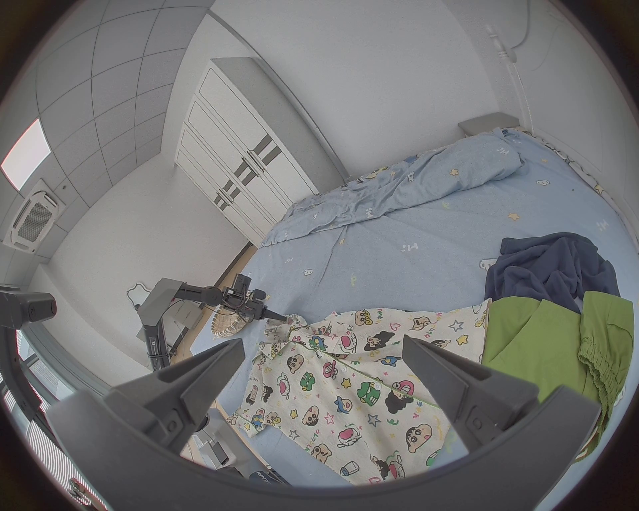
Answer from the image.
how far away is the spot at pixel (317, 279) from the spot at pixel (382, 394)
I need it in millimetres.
448
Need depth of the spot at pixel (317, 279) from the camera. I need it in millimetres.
651
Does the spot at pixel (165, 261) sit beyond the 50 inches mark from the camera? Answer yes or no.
Yes.
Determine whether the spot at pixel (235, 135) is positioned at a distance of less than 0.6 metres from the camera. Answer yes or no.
No.
